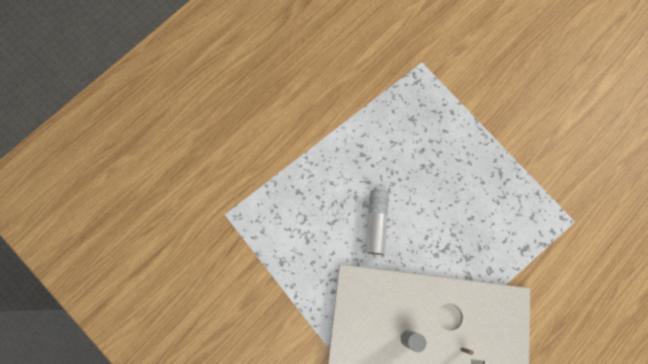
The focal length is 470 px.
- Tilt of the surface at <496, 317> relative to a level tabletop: 0 degrees
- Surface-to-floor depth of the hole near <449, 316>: 0.3 inches
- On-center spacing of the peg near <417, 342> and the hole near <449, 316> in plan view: 2.0 inches
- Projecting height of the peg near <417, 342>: 1.9 inches
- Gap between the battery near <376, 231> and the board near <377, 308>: 0.6 inches
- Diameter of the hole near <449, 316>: 1.1 inches
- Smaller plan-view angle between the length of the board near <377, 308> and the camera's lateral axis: 7 degrees
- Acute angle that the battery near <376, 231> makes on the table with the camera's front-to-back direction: 5 degrees
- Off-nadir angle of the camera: 14 degrees
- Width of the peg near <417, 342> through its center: 0.7 inches
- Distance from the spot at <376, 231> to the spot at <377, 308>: 3.2 inches
